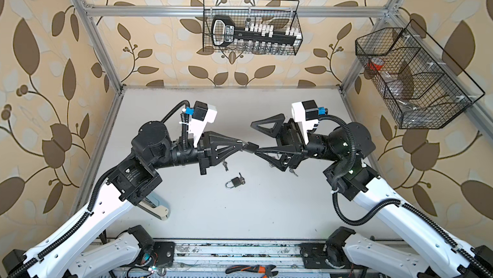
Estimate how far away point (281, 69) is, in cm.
118.5
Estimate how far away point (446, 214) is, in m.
0.71
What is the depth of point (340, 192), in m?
0.51
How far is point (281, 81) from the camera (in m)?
1.24
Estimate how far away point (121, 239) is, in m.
0.62
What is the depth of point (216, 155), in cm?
53.2
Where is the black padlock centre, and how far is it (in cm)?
(237, 181), 90.6 cm
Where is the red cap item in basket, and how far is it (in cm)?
(375, 62), 87.8 cm
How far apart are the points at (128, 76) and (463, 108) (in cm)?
127.2
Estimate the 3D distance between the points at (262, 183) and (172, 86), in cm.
68.0
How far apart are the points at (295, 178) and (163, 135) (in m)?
0.66
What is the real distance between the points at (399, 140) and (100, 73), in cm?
130.9
